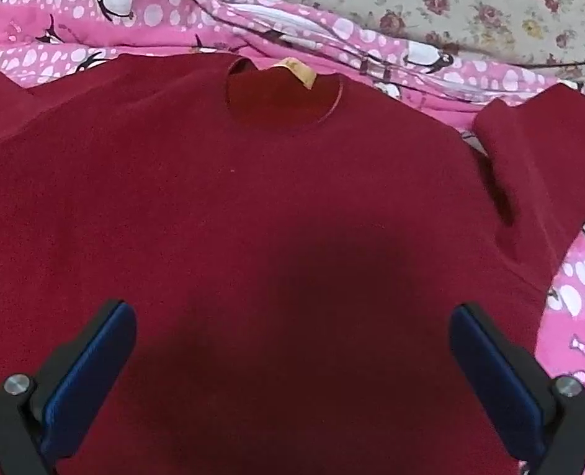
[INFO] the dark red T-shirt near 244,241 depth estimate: 20.1 cm
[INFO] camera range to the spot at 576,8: 29.3 cm
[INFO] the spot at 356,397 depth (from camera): 16.0 cm
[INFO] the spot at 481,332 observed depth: 9.1 cm
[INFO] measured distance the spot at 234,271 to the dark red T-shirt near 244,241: 1.9 cm
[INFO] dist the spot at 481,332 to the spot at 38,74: 43.6 cm
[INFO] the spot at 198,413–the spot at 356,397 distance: 7.0 cm
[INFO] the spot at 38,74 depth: 31.1 cm
